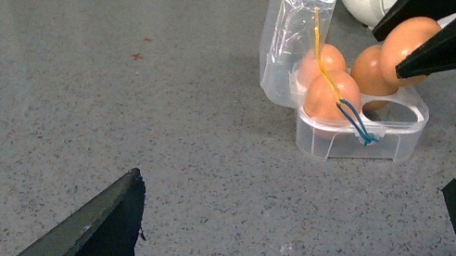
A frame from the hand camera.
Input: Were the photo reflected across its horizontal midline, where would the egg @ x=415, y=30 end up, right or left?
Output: Right
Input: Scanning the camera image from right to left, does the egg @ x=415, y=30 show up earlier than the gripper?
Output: Yes
